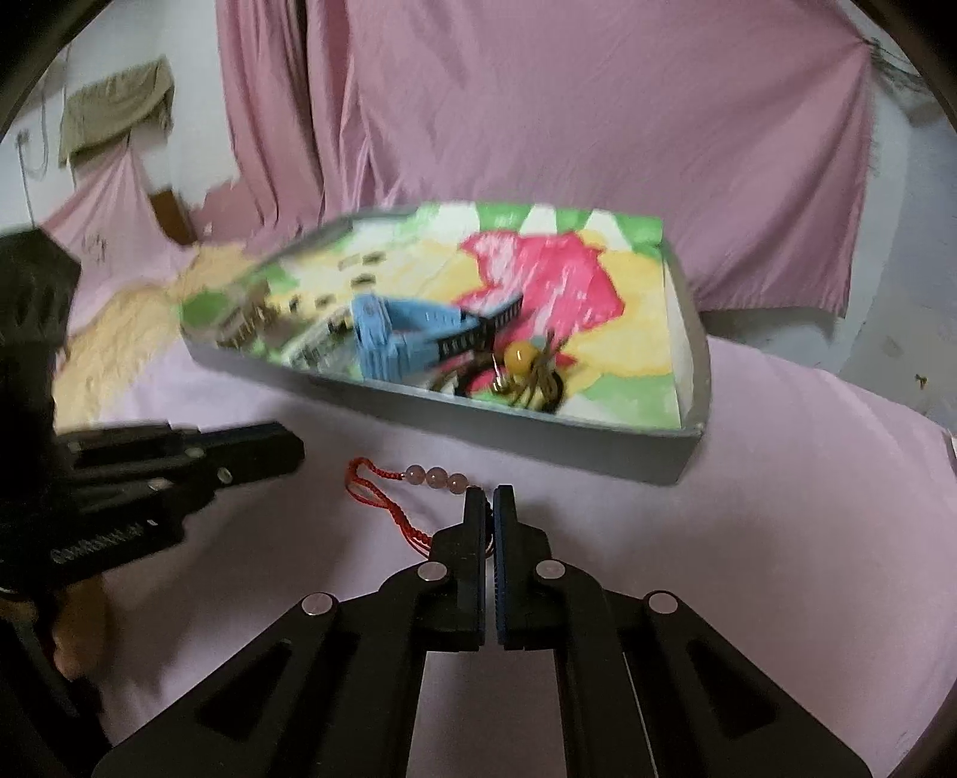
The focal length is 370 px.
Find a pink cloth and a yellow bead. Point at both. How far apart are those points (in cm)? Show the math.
Pink cloth: pixel (772, 487), depth ≈ 13.6 cm
Yellow bead: pixel (520, 352), depth ≈ 17.1 cm
Difference across the image ≈ 14.2 cm
Depth difference = 17.1 - 13.6 = 3.5 cm
Total distance = sqrt(difference across the image^2 + depth difference^2) = sqrt(14.2^2 + 3.5^2) = 14.6 cm
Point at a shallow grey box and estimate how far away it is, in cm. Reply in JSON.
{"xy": [639, 455], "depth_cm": 13.2}
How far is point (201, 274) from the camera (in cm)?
133.8
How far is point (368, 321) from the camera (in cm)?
16.8
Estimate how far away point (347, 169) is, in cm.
81.3
